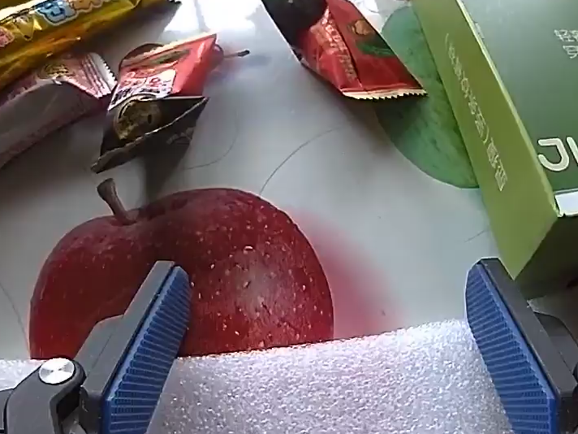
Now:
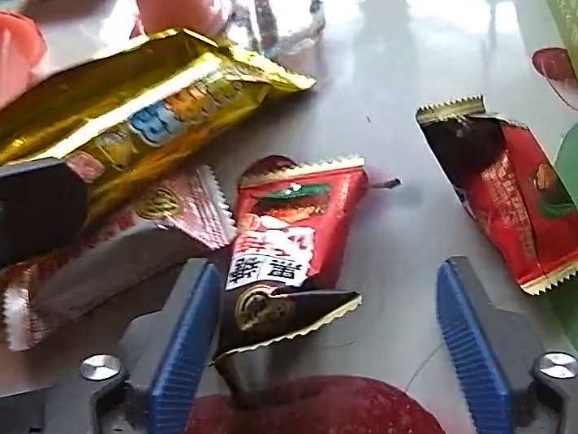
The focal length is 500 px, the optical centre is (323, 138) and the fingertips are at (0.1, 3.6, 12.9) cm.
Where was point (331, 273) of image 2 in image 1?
[189, 91]
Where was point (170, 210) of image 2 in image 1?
[64, 72]
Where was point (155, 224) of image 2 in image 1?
[52, 81]
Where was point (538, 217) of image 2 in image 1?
[357, 52]
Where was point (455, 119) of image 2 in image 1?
out of view
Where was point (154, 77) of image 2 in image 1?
out of view
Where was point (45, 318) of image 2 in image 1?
out of view
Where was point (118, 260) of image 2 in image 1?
[24, 117]
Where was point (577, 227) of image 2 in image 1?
[397, 68]
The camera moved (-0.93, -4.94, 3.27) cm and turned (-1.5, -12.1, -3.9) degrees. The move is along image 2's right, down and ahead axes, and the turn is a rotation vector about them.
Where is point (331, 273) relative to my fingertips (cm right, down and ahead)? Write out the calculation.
Same point in image 1: (189, 91)
Lens distortion: small
Without the rotation = (189, 91) rotated by (1.5, 12.1, 3.9) degrees = (301, 74)
Parallax in y = 74 - 273 = -199 px
Pixels from centre = 74 - 138 = -64 px
Depth = (focal length * move down - pixels from centre * move ahead) / parallax = (500 * (-4.94) - (-64) * 3.27) / (-199) = (-2470 - (-209.28)) / (-199) = -2260.72 / (-199) = 11.4 cm
Right of the camera = (x - centre x) * depth / focal length = (331 - 323) * 11.4 / 500 = 0.2 cm
Down from the camera = (y - centre y) * depth / focal length = (273 - 138) * 11.4 / 500 = 3.1 cm
From the fingertips = (right, down, depth) - fingertips = (0.2, 3.1, 11.4) - (0.1, 3.6, 12.9) = (0.1, -0.5, -1.5) cm
Between the fingers? yes
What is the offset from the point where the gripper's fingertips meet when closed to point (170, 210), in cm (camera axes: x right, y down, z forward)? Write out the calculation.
Same point in image 1: (64, 72)
Lens distortion: too large to triangulate
Estimated depth ~ 12.9 cm
Right of the camera ~ -4.1 cm
Down from the camera ~ 1.9 cm
From the fingertips = (right, down, depth) - fingertips = (-4.1, 1.9, 12.9) - (0.1, 3.6, 12.9) = (-4.2, -1.7, 0.0) cm
Between the fingers? maybe
